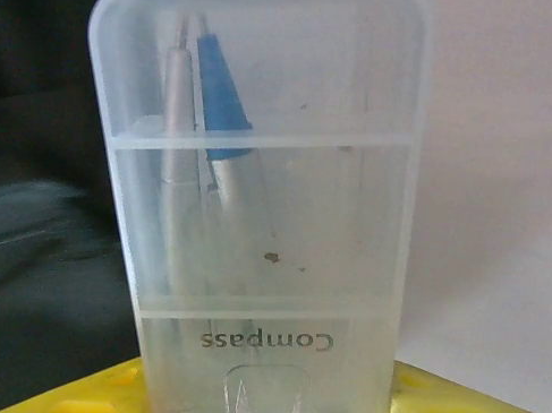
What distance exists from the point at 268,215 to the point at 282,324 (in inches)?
0.71

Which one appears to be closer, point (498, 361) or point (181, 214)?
point (181, 214)

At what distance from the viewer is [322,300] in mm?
70

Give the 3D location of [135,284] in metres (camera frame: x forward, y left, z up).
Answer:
(0.070, 0.022, -0.012)

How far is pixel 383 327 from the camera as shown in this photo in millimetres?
72

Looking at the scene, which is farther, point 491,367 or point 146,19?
point 491,367

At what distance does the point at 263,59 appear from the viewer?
0.206 feet

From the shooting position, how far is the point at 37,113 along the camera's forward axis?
161mm

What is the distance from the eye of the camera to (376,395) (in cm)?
7.4

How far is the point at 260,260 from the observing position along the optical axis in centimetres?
6.8

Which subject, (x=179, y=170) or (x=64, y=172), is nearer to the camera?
(x=179, y=170)

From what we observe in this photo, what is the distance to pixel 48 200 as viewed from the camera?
0.566ft

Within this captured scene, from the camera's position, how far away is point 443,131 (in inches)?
6.75

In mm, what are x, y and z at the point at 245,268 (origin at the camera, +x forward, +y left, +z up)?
(68, 5, -10)

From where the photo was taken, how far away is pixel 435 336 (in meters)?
0.172

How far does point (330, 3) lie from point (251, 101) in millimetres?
17

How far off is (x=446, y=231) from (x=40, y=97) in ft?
0.522

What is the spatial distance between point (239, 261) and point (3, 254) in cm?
17.0

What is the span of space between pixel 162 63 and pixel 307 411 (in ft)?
0.196

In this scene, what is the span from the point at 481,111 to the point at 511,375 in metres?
0.097

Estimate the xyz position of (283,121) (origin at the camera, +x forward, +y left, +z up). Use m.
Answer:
(0.065, -0.001, 0.012)
